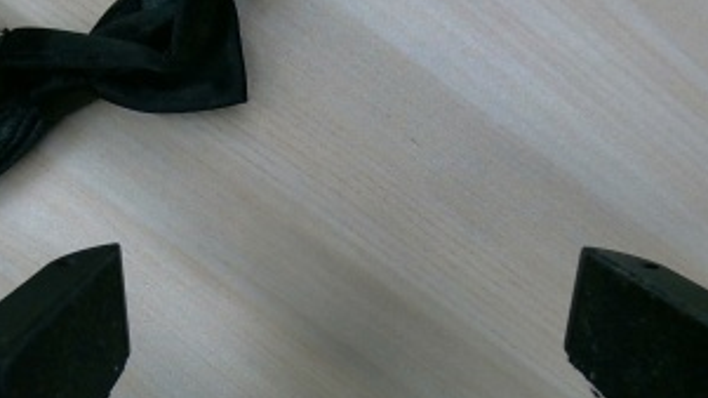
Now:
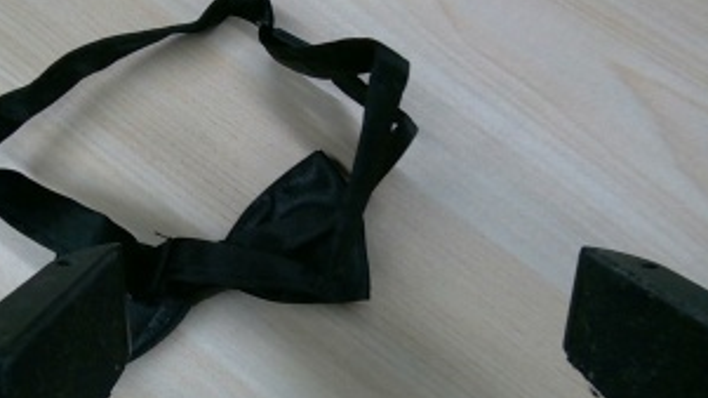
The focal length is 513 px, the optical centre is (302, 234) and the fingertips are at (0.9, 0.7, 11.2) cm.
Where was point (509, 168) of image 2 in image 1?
out of view
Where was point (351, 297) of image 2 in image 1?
[226, 103]
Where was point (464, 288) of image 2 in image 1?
[357, 96]
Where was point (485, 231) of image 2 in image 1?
[381, 32]
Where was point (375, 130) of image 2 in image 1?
out of view
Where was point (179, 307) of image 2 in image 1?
[33, 118]
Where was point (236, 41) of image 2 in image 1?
out of view
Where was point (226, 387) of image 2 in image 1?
[101, 213]
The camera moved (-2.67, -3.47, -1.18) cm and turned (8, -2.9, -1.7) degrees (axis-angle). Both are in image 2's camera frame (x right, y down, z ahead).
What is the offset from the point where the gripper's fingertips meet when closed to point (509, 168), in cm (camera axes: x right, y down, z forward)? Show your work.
In image 1: out of view, so can't triangulate
Depth ≈ 16.2 cm
Right of the camera = (x - centre x) · depth / focal length = (509 - 302) · 16.2 / 513 = 6.5 cm
Down from the camera = (y - centre y) · depth / focal length = (168 - 234) · 16.2 / 513 = -2.1 cm
Offset = (right, down, depth) - fingertips = (6.5, -2.1, 16.2) - (0.9, 0.7, 11.2) = (5.6, -2.8, 5.0) cm
Between the fingers? no
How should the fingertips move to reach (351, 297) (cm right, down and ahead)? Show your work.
In image 1: (226, 103)
Lens distortion: small
Corrected for the turn = (226, 103) rotated by (-8, 2.9, 1.7) degrees = (257, 176)
Shift in y = 176 - 297 = -121 px
Pixels from centre = 176 - 234 = -58 px
Depth = (focal length · move down - pixels from centre · move ahead) / shift = (513 · (-3.47) - (-58) · (-1.18)) / (-121) = (-1780.11 - 68.44) / (-121) = -1848.55 / (-121) = 15.3 cm
Right of the camera = (x - centre x) · depth / focal length = (351 - 302) · 15.3 / 513 = 1.5 cm
Down from the camera = (y - centre y) · depth / focal length = (297 - 234) · 15.3 / 513 = 1.9 cm
Offset = (right, down, depth) - fingertips = (1.5, 1.9, 15.3) - (0.9, 0.7, 11.2) = (0.6, 1.2, 4.1) cm
Between the fingers? no
